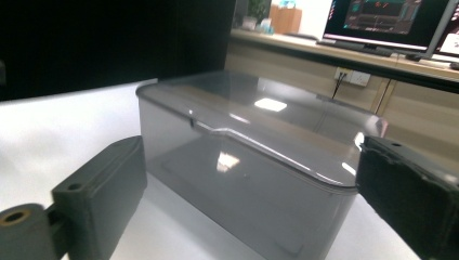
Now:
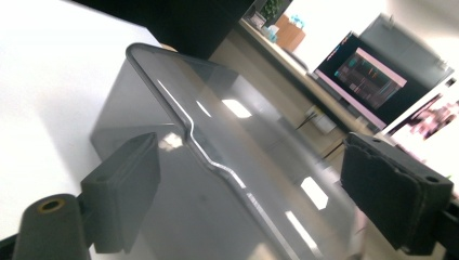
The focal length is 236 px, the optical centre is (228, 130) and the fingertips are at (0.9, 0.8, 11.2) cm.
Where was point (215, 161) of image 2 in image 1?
[218, 128]
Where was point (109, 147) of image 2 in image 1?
[160, 168]
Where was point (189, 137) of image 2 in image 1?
[195, 123]
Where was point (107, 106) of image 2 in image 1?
[146, 140]
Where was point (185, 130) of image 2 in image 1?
[190, 120]
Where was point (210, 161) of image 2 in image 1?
[213, 130]
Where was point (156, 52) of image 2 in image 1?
[159, 86]
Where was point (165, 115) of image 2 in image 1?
[180, 121]
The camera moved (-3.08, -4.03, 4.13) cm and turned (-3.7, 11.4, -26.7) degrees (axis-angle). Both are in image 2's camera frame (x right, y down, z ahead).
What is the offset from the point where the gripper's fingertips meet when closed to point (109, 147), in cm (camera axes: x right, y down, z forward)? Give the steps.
In image 1: (160, 168)
Lens distortion: small
With the camera's turn undone = (160, 168) rotated by (3.7, -11.4, 26.7) degrees = (100, 107)
Parallax in y = 107 - 147 = -40 px
Pixels from centre = 107 - 130 = -23 px
Depth = (focal length * move down - pixels from centre * move ahead) / parallax = (236 * (-4.03) - (-23) * 4.13) / (-40) = (-951.08 - (-94.99)) / (-40) = -856.09 / (-40) = 21.4 cm
Right of the camera = (x - centre x) * depth / focal length = (109 - 228) * 21.4 / 236 = -10.8 cm
Down from the camera = (y - centre y) * depth / focal length = (147 - 130) * 21.4 / 236 = 1.5 cm
From the fingertips = (right, down, depth) - fingertips = (-10.8, 1.5, 21.4) - (0.9, 0.8, 11.2) = (-11.7, 0.7, 10.2) cm
Between the fingers? no
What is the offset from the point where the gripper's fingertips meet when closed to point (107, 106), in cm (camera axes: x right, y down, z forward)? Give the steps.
In image 1: (146, 140)
Lens distortion: small
With the camera's turn undone = (146, 140) rotated by (3.7, -11.4, 26.7) degrees = (98, 72)
Parallax in y = 72 - 106 = -34 px
Pixels from centre = 72 - 130 = -58 px
Depth = (focal length * move down - pixels from centre * move ahead) / parallax = (236 * (-4.03) - (-58) * 4.13) / (-34) = (-951.08 - (-239.54)) / (-34) = -711.54 / (-34) = 20.9 cm
Right of the camera = (x - centre x) * depth / focal length = (107 - 228) * 20.9 / 236 = -10.7 cm
Down from the camera = (y - centre y) * depth / focal length = (106 - 130) * 20.9 / 236 = -2.1 cm
From the fingertips = (right, down, depth) - fingertips = (-10.7, -2.1, 20.9) - (0.9, 0.8, 11.2) = (-11.6, -2.9, 9.7) cm
Between the fingers? no
